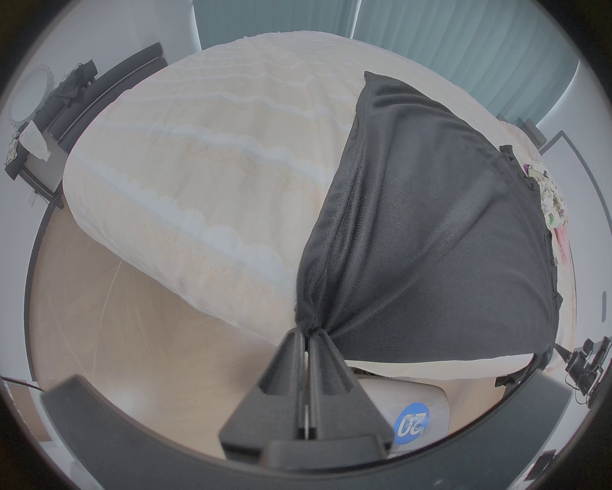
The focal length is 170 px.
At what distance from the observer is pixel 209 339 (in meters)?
0.427

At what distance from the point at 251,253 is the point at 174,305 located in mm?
570

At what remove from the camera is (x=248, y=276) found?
0.315 feet

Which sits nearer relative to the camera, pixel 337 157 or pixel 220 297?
pixel 220 297

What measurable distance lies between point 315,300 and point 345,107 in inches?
8.32

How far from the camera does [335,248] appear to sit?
0.330 feet

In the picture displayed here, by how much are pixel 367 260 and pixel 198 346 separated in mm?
577

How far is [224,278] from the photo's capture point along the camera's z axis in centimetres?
9.6

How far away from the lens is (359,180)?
0.111 meters

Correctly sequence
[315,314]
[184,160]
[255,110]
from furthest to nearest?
1. [255,110]
2. [184,160]
3. [315,314]

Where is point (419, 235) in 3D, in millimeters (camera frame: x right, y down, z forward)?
(83, -7, 106)

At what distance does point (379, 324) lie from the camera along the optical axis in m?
0.096

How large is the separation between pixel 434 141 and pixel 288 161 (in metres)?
0.170

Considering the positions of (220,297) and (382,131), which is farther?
(382,131)

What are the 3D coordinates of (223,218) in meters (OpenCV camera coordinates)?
(-0.053, -0.017, 0.101)

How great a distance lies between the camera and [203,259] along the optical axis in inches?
3.80

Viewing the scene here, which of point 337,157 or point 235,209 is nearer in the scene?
point 235,209

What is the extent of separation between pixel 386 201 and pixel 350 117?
0.120 meters

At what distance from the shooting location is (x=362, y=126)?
132 millimetres

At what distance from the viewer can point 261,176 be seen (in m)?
0.112

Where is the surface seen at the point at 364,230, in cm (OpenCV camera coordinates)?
(3.8, -0.9, 10.3)

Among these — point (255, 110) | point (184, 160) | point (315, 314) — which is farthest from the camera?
point (255, 110)

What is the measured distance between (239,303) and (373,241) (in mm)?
95
